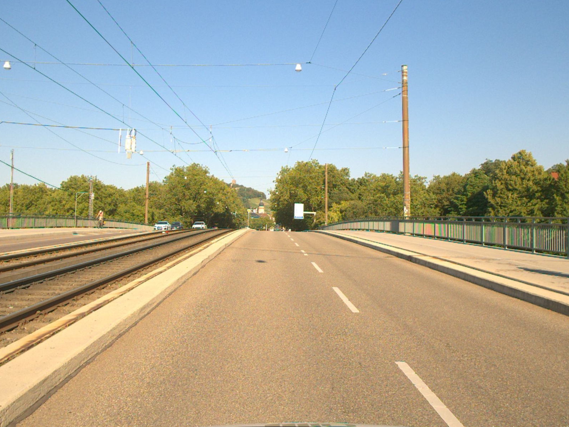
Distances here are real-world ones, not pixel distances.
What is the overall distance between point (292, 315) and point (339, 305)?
1.23 meters

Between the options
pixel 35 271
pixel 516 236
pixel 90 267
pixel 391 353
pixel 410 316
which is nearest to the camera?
pixel 391 353

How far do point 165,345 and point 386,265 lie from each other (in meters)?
11.0

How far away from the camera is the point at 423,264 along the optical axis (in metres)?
17.2

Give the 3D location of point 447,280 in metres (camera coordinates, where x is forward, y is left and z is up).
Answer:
(13.22, -3.75, -1.46)

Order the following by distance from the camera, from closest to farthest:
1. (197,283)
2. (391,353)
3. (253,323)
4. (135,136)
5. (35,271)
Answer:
(391,353), (253,323), (197,283), (35,271), (135,136)

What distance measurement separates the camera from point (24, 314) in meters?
7.44

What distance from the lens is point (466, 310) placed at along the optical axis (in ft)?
29.9

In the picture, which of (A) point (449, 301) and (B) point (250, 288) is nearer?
(A) point (449, 301)

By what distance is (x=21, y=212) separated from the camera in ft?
154

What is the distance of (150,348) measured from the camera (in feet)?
21.4

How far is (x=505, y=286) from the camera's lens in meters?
11.5

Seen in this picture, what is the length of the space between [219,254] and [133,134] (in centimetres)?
2347

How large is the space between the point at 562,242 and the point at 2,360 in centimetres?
1759

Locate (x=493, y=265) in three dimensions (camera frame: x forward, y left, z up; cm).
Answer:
(1482, -536, -127)

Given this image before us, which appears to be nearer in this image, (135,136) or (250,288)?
(250,288)

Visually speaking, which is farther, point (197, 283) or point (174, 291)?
point (197, 283)

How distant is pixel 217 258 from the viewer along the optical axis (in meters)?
18.2

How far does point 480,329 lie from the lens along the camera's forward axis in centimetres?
760

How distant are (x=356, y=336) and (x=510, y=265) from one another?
894 centimetres

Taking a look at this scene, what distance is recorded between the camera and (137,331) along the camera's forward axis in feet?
24.1

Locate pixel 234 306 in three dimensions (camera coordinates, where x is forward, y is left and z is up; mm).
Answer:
(9284, 803, -1440)

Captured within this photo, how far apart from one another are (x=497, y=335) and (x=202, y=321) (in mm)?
3889
